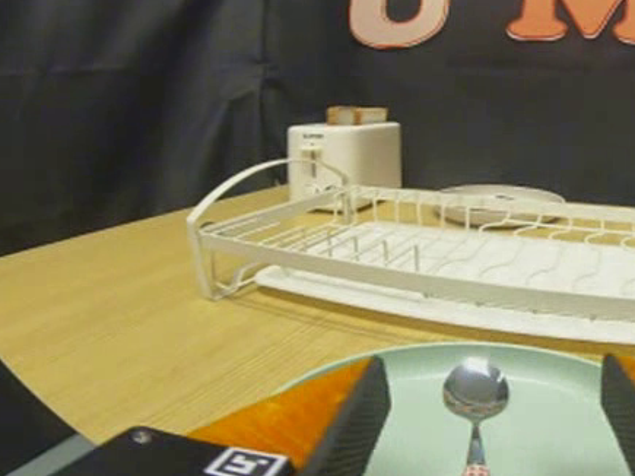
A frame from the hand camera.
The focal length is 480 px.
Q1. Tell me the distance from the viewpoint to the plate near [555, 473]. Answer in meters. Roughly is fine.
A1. Estimated at 0.18 meters.

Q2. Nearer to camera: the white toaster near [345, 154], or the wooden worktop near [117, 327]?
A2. The wooden worktop is closer.

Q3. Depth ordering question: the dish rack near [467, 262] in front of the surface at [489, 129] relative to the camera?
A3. Yes

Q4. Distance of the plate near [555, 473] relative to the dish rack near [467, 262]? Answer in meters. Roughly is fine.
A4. My estimate is 0.32 meters.

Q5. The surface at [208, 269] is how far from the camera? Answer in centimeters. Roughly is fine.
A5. Its depth is about 44 centimeters.

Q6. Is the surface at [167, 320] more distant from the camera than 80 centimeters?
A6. No

